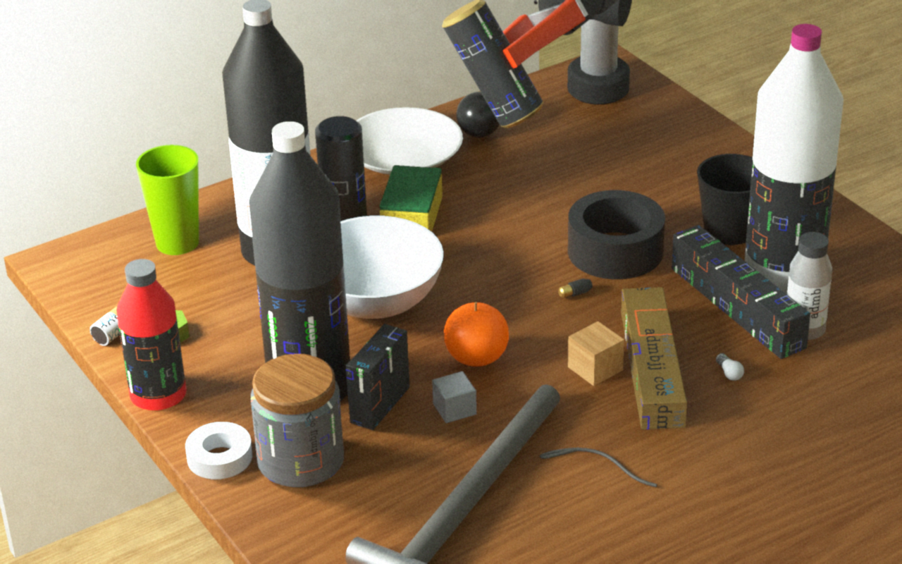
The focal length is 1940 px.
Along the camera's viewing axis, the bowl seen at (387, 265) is 2.17 meters out.
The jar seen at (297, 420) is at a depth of 1.84 meters.
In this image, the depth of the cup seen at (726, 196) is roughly 2.16 meters.
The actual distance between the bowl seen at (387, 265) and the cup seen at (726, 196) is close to 0.39 meters.
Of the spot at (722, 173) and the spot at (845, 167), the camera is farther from the spot at (845, 167).
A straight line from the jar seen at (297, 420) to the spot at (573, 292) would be 0.42 meters long.
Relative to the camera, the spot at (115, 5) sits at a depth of 2.37 meters.
